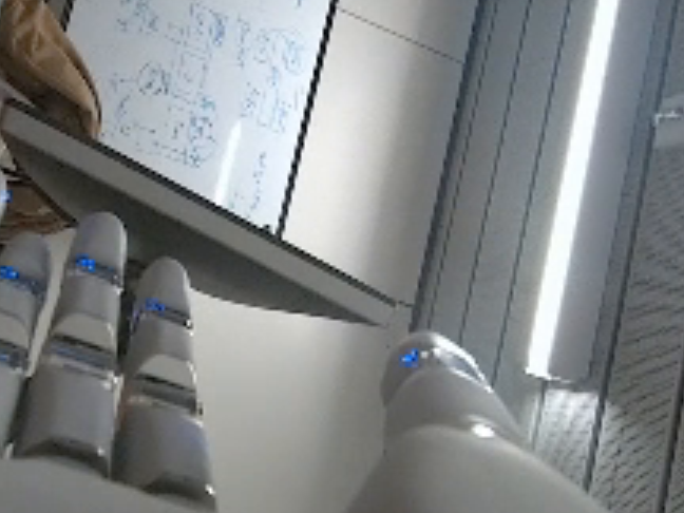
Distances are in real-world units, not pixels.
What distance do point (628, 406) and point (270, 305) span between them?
1.402 metres

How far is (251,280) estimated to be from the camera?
622mm

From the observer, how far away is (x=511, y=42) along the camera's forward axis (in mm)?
2690

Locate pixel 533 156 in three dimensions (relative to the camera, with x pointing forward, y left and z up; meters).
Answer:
(2.408, -0.575, 0.285)

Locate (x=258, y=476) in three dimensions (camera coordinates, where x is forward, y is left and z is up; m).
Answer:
(2.388, 0.302, -0.708)

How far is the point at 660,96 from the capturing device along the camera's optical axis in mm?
2013

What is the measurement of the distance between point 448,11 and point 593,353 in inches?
59.31

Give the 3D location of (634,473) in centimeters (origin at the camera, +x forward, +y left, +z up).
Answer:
(174.4, -64.1, -46.2)

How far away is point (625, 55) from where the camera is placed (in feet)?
6.821

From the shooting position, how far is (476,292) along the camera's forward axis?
2450 millimetres

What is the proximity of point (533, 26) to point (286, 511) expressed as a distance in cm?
174.3

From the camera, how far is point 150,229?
58.1 centimetres

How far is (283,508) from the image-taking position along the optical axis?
241.1 centimetres

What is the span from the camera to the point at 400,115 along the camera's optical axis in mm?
2805

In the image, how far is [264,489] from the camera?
94.22 inches
